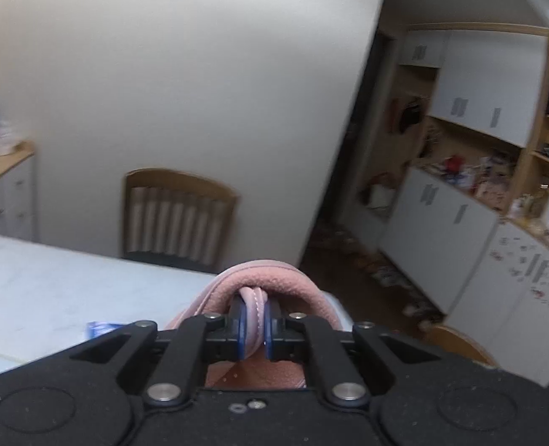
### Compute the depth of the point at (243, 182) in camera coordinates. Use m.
1.32 metres

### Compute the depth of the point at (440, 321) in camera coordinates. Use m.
2.00 metres

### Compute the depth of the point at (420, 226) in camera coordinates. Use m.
2.33 metres

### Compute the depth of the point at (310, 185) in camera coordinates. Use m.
1.41 metres

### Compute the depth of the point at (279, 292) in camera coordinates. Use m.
0.13 metres

